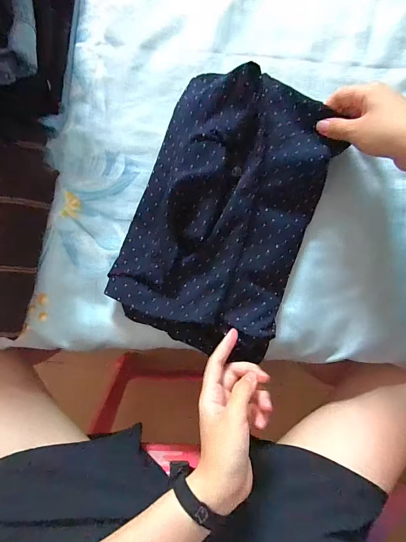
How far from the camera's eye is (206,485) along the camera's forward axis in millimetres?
278

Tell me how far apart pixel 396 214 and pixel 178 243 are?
0.26m

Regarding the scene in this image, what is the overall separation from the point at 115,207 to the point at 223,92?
179 mm

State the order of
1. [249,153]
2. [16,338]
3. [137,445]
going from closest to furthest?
[249,153] → [16,338] → [137,445]

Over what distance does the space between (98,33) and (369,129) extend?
34.3cm

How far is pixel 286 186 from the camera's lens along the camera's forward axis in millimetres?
357

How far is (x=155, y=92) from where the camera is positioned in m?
0.40

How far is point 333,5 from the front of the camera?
403 mm

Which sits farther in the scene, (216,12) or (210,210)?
(216,12)

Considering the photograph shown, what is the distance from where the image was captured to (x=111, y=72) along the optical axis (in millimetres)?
406

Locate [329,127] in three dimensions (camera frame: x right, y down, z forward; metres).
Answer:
(0.129, -0.146, 0.335)

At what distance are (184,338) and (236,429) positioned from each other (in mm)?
123

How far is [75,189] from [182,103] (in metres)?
0.16

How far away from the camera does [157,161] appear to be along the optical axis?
394 millimetres

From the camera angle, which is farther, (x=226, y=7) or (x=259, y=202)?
(x=226, y=7)

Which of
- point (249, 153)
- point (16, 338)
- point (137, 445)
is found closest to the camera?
point (249, 153)

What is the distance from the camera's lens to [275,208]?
14.27 inches

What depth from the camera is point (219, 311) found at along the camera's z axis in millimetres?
360

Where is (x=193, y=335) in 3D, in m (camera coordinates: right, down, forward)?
(-0.011, 0.076, 0.385)

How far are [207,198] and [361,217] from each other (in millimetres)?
187

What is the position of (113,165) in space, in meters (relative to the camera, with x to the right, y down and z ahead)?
(-0.110, -0.129, 0.403)

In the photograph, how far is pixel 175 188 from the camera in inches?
13.55

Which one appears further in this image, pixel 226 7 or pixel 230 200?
pixel 226 7
